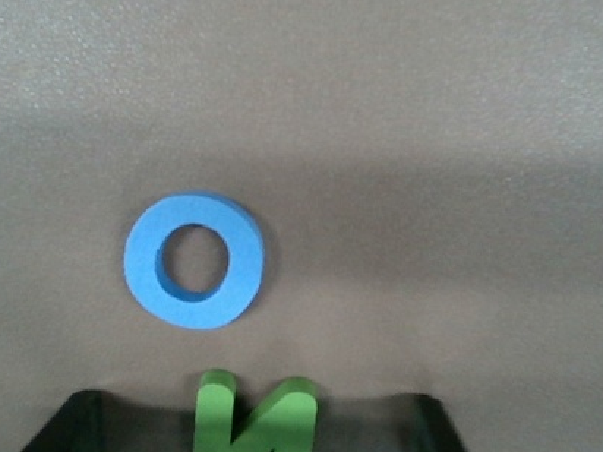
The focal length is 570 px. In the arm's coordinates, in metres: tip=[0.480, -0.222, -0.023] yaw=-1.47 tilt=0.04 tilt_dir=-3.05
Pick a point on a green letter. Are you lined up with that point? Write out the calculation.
Green letter: pixel (280, 426)
Spot straight below the gripper: (257, 428)
Error right in the picture ≈ 0.008 m
Error up in the picture ≈ 0.013 m
Picture right, in the arm's axes = (cos(yaw), sin(yaw)) = (cos(-1.47), sin(-1.47)) = (0.101, -0.995)
Picture up, in the arm's axes = (-sin(yaw), cos(yaw)) = (0.995, 0.101)
Move = error right × picture right + error up × picture up = 0.008 × (0.101, -0.995) + 0.013 × (0.995, 0.101) = (0.014, -0.007) m
Target = tip + move = (0.480, -0.222) + (0.014, -0.007) = (0.494, -0.229) m
Distance to move = √(0.014² + (-0.007)²) = 0.016 m
Lined up (within 0.02 m)? 0.016 < 0.02, so yes
